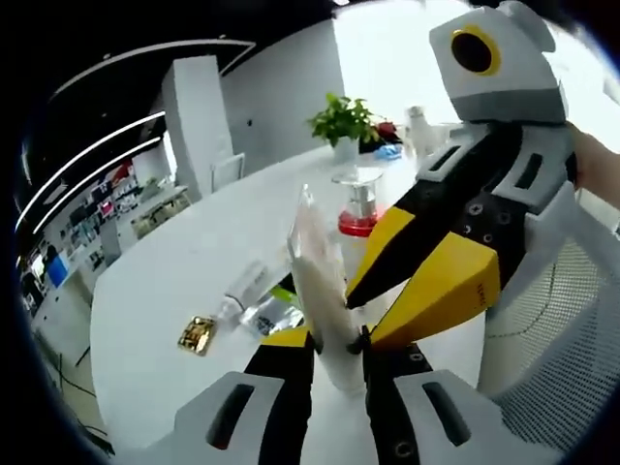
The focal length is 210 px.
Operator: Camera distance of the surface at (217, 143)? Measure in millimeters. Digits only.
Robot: 2229
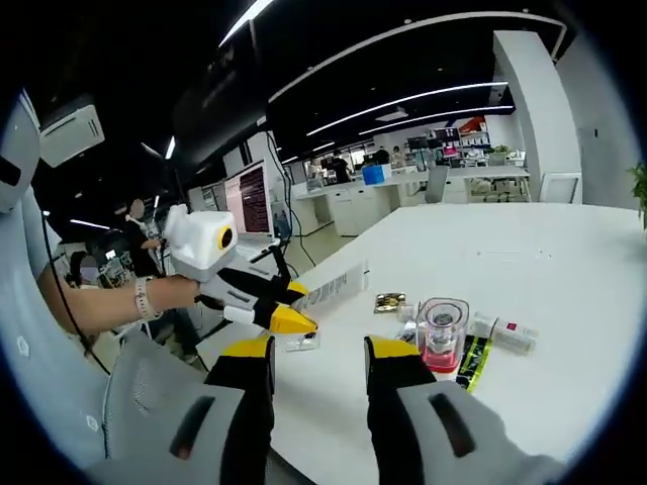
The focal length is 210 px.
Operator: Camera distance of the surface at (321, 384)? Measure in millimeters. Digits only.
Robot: 263
